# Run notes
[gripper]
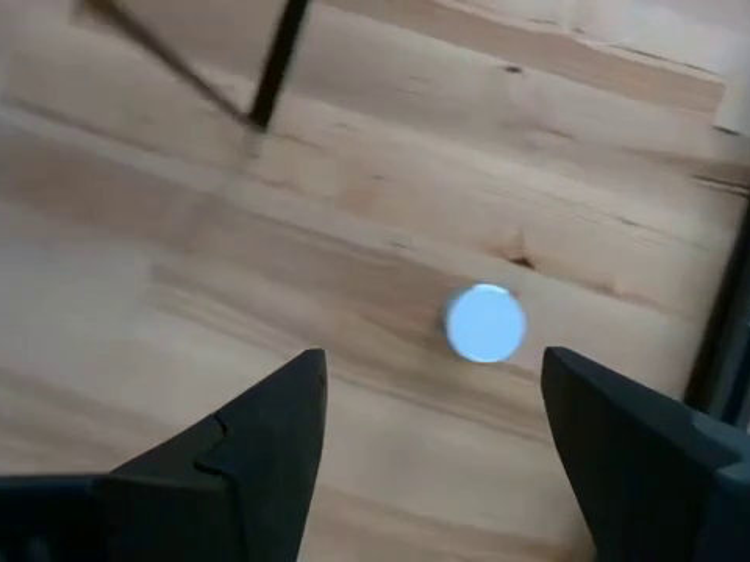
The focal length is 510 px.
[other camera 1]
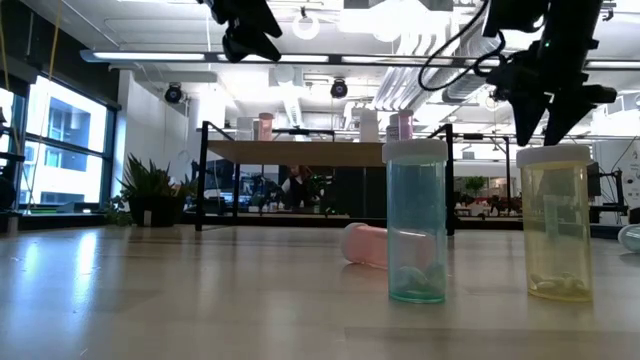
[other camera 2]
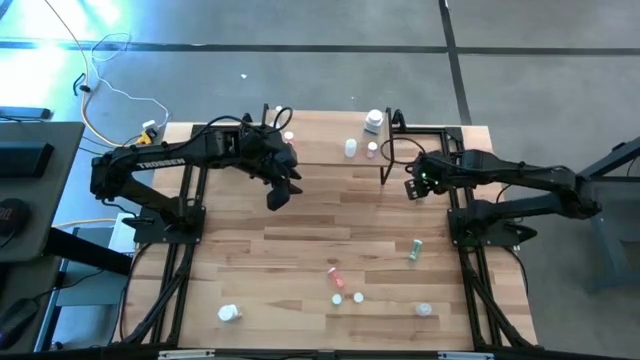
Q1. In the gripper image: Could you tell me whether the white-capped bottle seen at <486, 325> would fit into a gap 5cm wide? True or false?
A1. true

